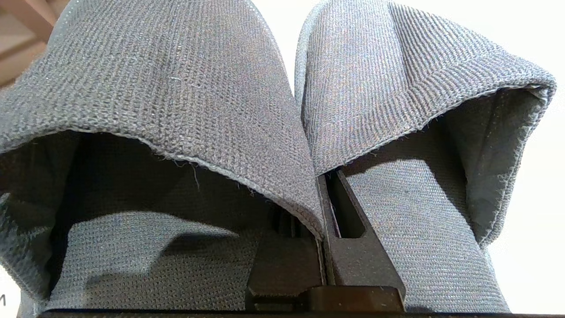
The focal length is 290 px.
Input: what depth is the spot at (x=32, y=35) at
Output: 22.3 inches.
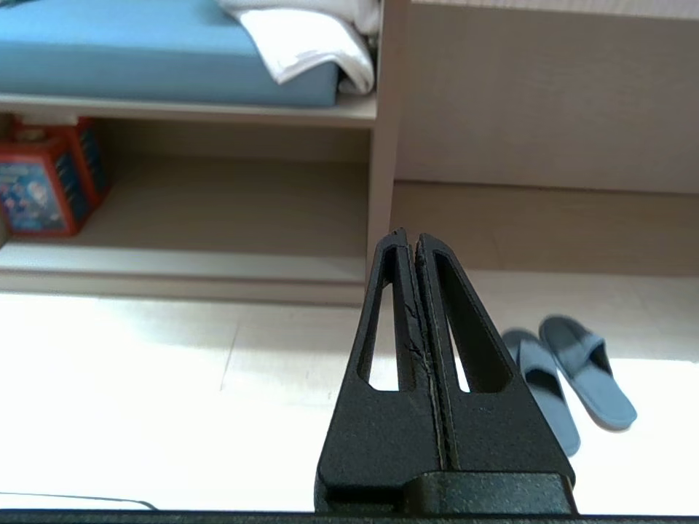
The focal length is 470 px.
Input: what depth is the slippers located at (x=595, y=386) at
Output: 33.6 inches.
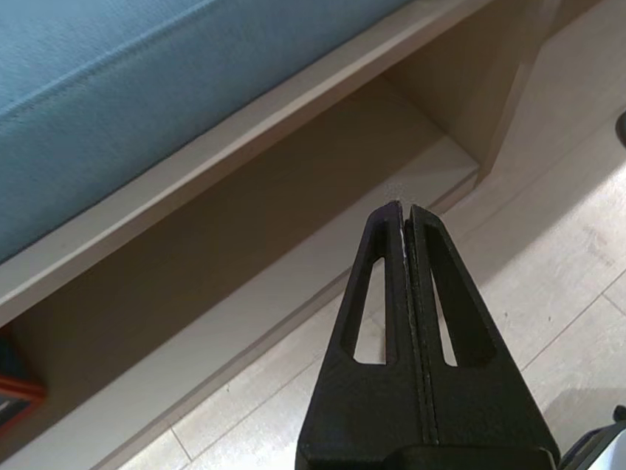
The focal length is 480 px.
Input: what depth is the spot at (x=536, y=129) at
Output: 31.3 inches.
